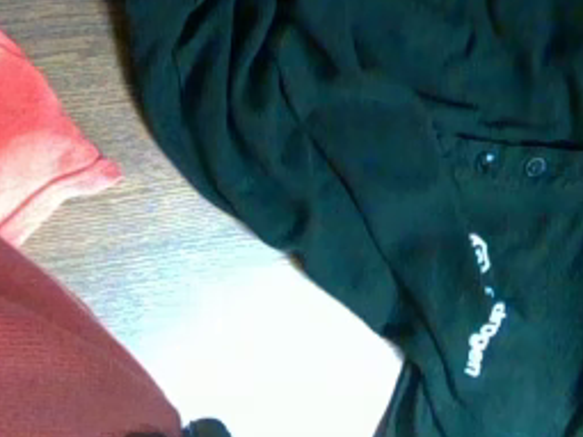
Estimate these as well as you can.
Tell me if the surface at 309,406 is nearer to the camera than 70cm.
yep
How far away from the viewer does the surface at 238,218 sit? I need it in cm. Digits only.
39.8
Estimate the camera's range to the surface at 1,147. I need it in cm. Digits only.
31.5
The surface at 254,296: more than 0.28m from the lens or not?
yep
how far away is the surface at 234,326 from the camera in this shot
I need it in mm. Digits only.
410
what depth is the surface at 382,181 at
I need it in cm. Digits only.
42.6
